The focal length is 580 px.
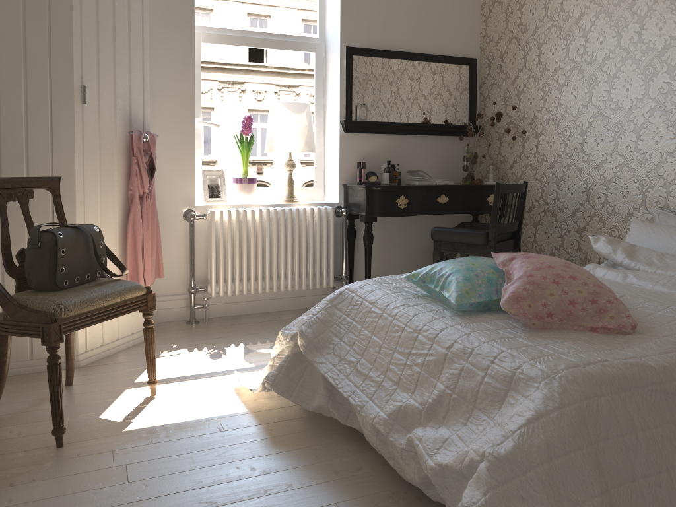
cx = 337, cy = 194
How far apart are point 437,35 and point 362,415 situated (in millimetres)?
3099

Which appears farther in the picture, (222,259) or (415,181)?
(415,181)

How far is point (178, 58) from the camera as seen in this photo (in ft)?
11.3

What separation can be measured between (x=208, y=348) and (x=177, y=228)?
0.83 metres

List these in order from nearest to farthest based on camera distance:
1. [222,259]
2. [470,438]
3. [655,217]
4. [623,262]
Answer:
[470,438], [623,262], [655,217], [222,259]

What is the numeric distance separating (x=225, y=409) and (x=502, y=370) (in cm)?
129

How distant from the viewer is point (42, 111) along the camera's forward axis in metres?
2.61

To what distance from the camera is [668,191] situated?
9.60ft

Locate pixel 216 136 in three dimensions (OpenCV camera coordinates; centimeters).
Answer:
(-80, -38, 382)

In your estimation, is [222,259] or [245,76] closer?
[222,259]

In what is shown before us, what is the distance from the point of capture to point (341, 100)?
389cm

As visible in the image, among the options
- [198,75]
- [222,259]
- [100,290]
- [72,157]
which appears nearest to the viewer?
[100,290]

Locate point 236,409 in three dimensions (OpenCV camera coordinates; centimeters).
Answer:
(-39, 83, 225)

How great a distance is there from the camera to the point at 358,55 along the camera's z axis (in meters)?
3.90

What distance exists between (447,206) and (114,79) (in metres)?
2.15

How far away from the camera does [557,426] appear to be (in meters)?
1.14

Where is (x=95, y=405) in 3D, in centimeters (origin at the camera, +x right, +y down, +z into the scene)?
(-95, 83, 228)

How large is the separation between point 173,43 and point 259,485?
8.41 feet

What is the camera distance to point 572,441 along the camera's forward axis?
1119 mm

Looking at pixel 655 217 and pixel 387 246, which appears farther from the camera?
pixel 387 246

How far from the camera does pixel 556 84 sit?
3.61m

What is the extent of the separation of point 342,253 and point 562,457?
276 cm

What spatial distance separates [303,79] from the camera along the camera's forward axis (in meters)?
4.04
